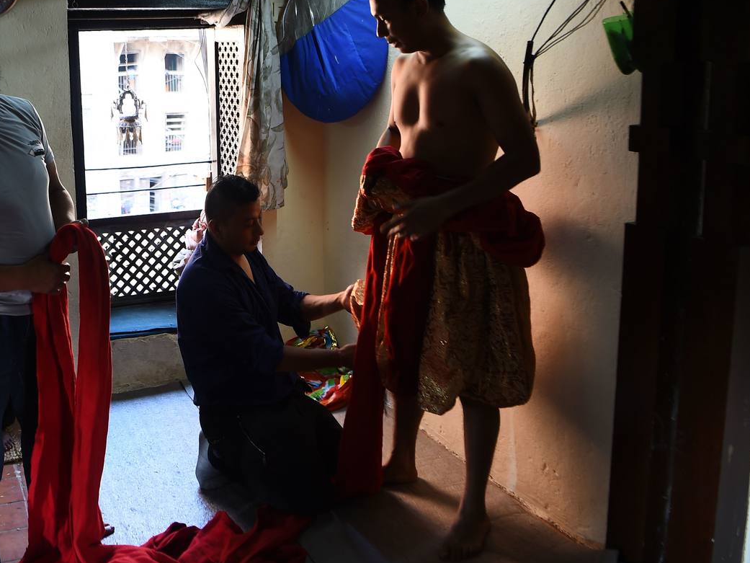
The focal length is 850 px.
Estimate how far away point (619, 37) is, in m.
2.48
